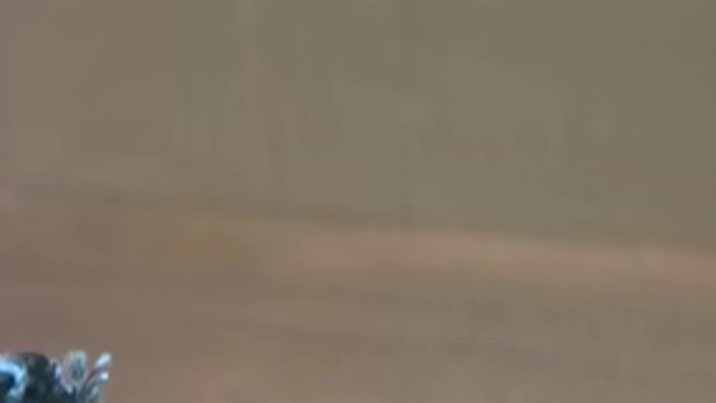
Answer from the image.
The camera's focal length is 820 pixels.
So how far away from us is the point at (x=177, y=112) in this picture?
From where the picture was taken, the point at (x=177, y=112) is about 76.0 centimeters away.
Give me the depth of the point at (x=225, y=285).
The depth at the point at (x=225, y=285) is 67.3 centimeters.
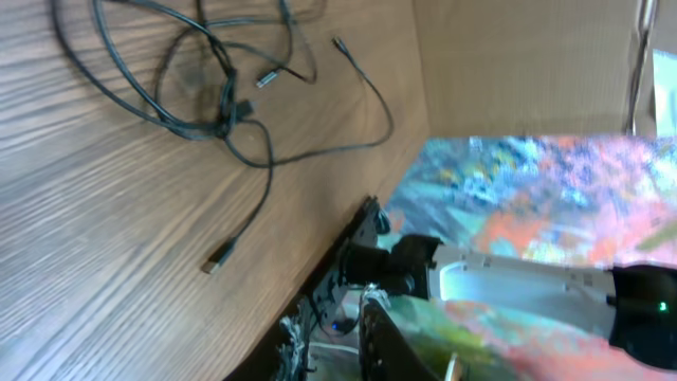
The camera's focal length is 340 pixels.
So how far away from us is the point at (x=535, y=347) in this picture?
From where the picture was taken, the point at (x=535, y=347) is about 127.0 centimeters away.
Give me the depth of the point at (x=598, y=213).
The depth at the point at (x=598, y=213) is 90.3 centimeters.
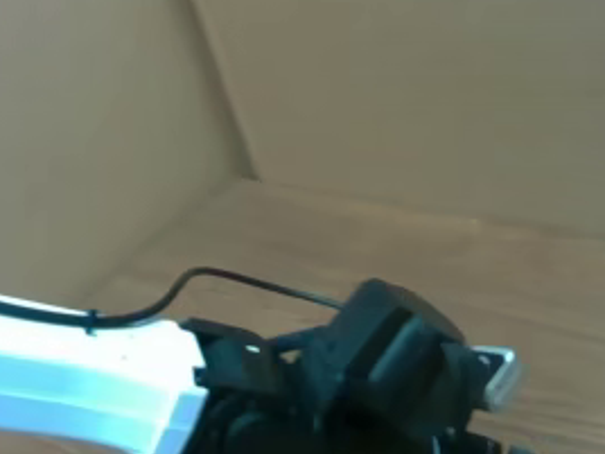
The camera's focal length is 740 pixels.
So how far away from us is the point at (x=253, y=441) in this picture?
From where the picture was taken, the point at (x=253, y=441) is about 39.4 centimeters away.
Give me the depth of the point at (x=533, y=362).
The depth at the point at (x=533, y=362) is 73.3 centimeters.
